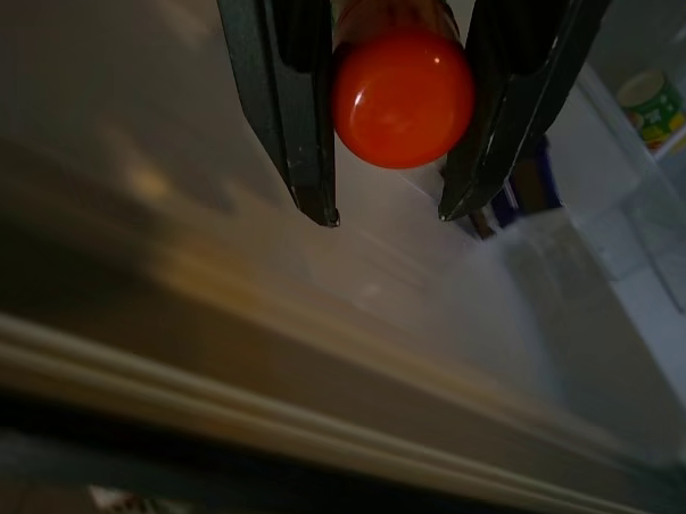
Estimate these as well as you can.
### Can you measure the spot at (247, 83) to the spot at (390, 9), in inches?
1.1 inches

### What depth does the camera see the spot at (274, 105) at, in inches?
2.8 inches

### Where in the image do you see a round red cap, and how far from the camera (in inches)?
(403, 98), 2.9 inches

